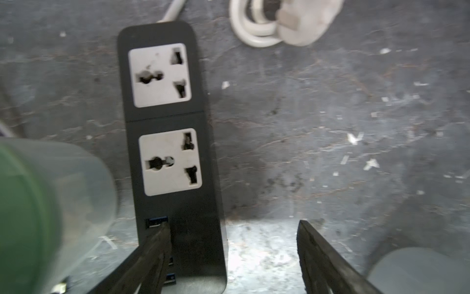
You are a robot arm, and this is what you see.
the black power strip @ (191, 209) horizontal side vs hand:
Left
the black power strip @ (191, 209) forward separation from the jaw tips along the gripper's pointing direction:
0.2 in
